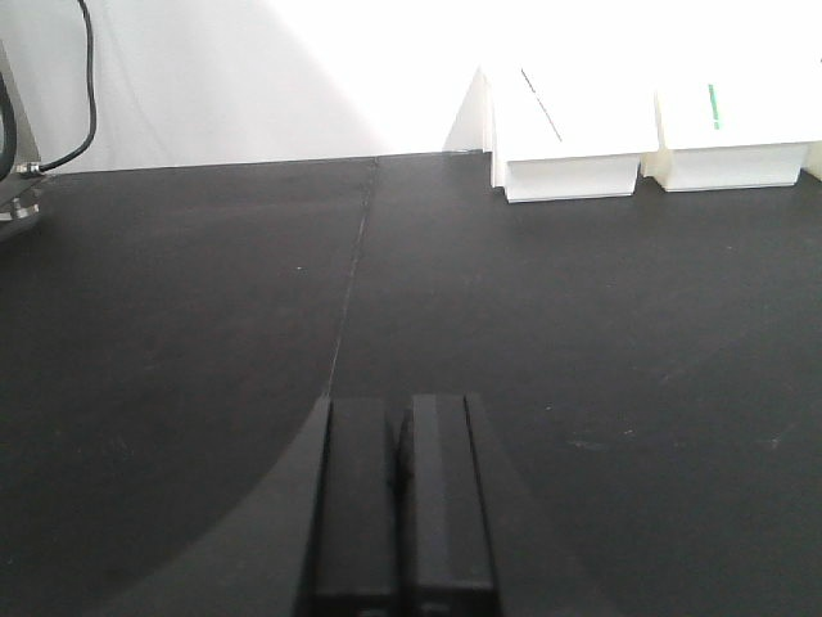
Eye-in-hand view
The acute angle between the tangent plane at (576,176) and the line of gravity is 8°.
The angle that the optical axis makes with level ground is 30°.
